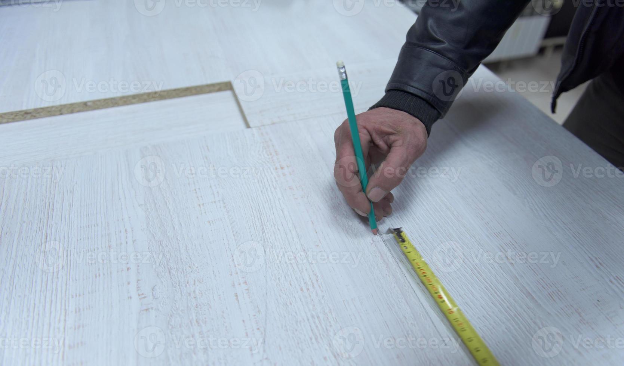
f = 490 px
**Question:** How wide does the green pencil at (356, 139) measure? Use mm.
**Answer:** 6 mm

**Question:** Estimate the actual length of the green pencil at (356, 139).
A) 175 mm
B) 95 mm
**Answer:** A)

